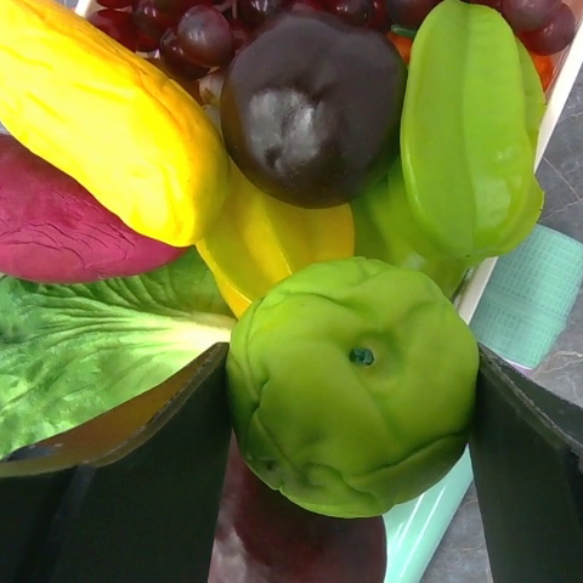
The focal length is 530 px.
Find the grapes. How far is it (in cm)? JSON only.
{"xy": [197, 30], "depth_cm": 18.6}
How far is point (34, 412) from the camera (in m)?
0.20
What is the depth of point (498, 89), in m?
0.17
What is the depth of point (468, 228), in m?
0.17
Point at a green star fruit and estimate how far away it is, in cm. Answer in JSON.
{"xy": [469, 134], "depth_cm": 16.5}
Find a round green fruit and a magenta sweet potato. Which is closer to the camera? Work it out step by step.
Round green fruit: at (354, 388), depth ≈ 11.1 cm
Magenta sweet potato: at (12, 205), depth ≈ 18.8 cm
Compare the depths: 11.1 < 18.8
Answer: round green fruit
